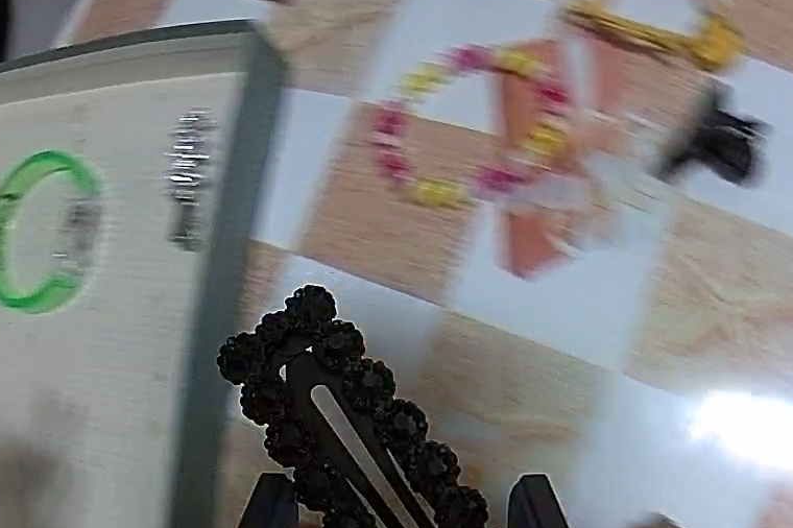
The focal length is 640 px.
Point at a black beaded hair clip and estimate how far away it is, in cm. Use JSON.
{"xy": [304, 372], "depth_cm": 12.6}
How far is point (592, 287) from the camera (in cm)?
20.8
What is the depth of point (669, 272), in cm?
20.1
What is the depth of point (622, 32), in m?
0.22
